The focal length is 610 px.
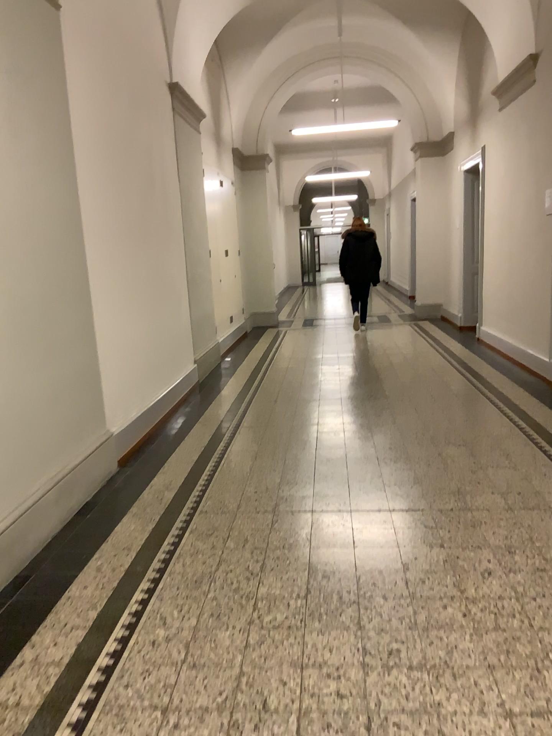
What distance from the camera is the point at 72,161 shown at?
3.63m

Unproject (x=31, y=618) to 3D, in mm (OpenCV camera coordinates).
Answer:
(-921, 978, 2318)

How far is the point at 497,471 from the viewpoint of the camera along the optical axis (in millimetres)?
3617

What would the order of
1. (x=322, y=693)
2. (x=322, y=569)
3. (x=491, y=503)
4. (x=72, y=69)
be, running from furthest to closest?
(x=72, y=69), (x=491, y=503), (x=322, y=569), (x=322, y=693)

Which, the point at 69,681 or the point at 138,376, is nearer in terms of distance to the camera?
the point at 69,681

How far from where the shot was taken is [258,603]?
7.75ft

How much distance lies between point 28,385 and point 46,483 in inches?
19.9

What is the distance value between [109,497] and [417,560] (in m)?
1.76

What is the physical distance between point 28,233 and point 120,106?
1.78m

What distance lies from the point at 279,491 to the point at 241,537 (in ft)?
1.85

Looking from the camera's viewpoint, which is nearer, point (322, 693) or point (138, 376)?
point (322, 693)

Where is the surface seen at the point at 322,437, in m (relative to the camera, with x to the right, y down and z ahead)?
(0.34, 0.55, 4.38)

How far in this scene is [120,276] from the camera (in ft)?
14.2

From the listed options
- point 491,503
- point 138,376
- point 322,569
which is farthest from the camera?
point 138,376

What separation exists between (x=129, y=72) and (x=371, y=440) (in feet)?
10.3

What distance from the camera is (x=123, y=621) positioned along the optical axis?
230 centimetres

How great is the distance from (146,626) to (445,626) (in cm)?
108

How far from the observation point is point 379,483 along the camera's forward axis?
11.5ft

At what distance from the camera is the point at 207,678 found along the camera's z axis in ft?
6.38

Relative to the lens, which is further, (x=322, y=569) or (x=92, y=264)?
(x=92, y=264)

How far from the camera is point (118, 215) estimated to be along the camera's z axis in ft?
14.1

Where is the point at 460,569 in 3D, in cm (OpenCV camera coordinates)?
(77, 87, 256)

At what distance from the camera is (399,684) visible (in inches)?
74.3
